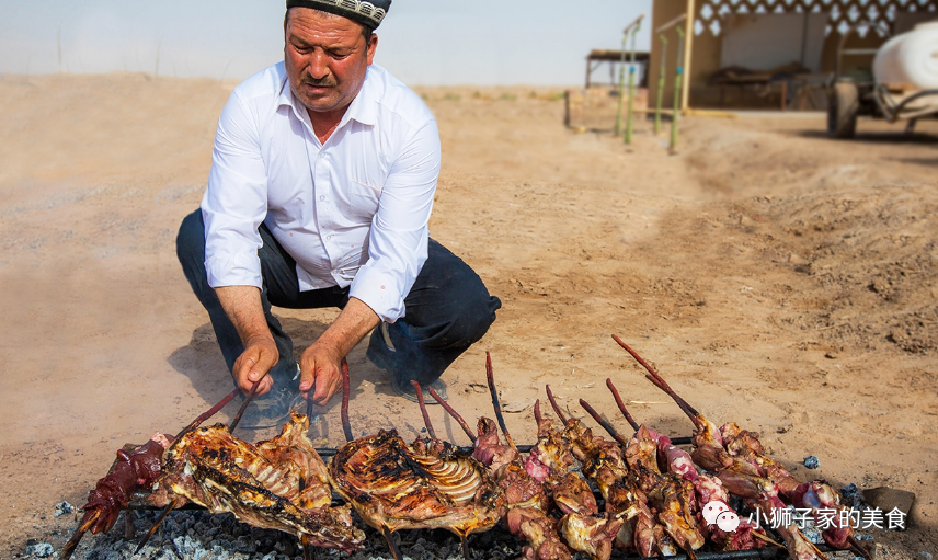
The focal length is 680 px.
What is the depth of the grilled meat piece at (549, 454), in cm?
218.4
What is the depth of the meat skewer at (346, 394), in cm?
212.3
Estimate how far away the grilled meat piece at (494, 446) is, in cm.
220.5
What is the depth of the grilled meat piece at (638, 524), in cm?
194.0
